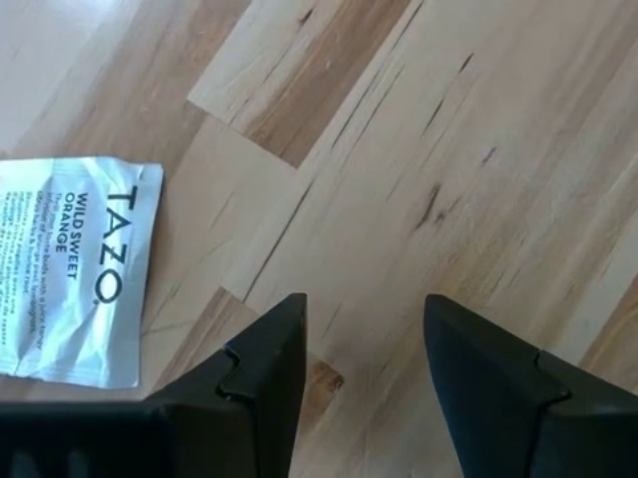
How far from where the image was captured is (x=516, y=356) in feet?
0.237

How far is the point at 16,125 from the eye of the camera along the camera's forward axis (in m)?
0.145

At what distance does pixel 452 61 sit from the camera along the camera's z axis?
0.117 m

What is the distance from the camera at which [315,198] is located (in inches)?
4.73

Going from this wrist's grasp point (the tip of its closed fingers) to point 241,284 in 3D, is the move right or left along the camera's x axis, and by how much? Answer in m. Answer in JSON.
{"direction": "left", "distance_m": 0.036}

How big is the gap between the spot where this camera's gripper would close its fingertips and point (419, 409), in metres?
0.026

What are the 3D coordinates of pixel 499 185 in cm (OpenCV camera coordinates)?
(4.7, -1.4, 11.1)

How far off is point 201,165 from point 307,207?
3.5 centimetres

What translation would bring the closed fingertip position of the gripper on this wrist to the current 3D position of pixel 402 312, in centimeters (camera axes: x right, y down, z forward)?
(0.8, -0.1, 0.2)

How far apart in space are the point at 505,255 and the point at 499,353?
42mm

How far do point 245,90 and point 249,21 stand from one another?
0.073 ft

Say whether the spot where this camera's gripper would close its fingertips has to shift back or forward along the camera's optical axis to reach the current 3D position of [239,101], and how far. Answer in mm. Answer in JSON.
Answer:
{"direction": "forward", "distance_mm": 20}

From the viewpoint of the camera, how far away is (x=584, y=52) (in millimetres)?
110

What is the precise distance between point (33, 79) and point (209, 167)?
7.2 cm

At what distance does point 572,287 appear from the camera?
0.341 feet

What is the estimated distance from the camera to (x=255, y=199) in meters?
0.124

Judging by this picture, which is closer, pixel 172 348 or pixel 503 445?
pixel 503 445

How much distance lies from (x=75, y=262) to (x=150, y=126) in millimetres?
46

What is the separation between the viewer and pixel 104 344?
123mm

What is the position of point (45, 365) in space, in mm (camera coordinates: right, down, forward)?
(-79, 37, 126)

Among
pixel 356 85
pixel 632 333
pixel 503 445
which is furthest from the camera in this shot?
pixel 356 85

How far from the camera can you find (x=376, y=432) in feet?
0.358

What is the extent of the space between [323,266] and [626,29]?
10.1 cm

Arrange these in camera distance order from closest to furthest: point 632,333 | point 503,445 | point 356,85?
1. point 503,445
2. point 632,333
3. point 356,85

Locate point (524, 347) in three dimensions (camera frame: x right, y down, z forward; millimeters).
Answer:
(37, 20, 76)

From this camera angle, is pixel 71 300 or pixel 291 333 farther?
pixel 71 300

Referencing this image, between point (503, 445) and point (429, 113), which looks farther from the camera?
point (429, 113)
